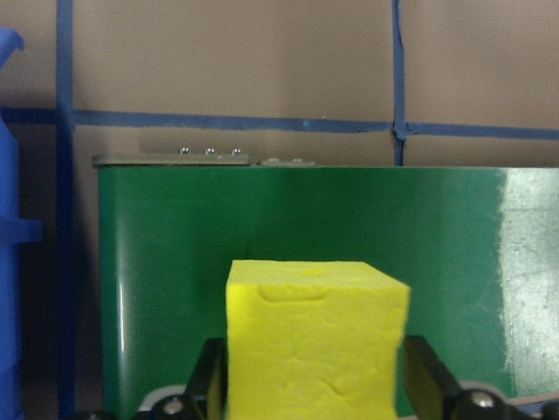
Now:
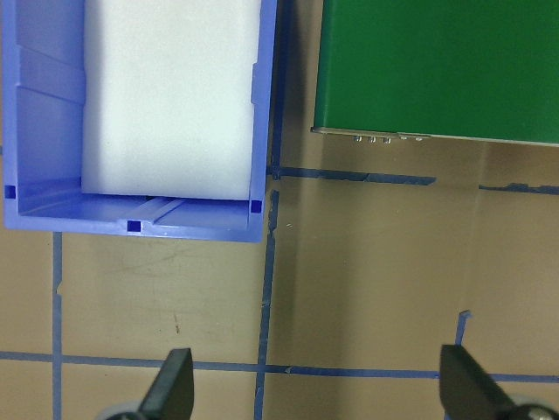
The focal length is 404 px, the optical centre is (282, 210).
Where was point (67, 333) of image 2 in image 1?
out of view
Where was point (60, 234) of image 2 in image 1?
out of view
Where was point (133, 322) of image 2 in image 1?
out of view
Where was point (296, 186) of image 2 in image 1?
out of view
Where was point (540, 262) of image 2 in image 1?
out of view
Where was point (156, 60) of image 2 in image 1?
out of view
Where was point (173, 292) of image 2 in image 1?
out of view
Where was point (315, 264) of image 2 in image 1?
out of view
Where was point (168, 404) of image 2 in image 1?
on the gripper
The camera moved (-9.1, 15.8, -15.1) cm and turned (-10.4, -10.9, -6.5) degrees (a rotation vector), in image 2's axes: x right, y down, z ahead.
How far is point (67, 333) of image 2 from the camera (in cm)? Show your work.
Match in image 1: out of view, so can't triangulate
Estimated depth ≈ 47.4 cm
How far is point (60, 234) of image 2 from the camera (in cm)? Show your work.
Match in image 1: out of view, so can't triangulate
Estimated depth ≈ 45.6 cm
